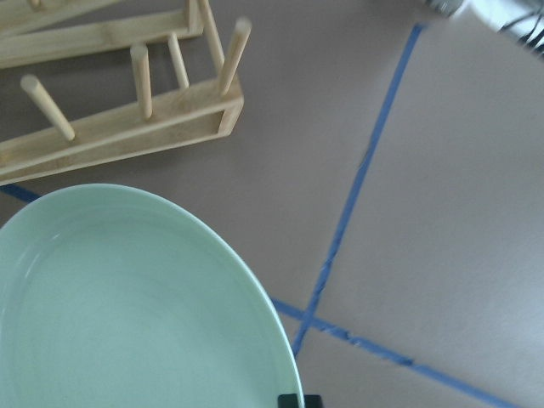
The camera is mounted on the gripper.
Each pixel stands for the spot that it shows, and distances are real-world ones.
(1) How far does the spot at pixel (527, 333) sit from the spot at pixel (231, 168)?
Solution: 395 millimeters
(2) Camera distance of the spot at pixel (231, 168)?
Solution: 396 millimeters
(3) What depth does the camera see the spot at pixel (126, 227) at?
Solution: 196 millimeters
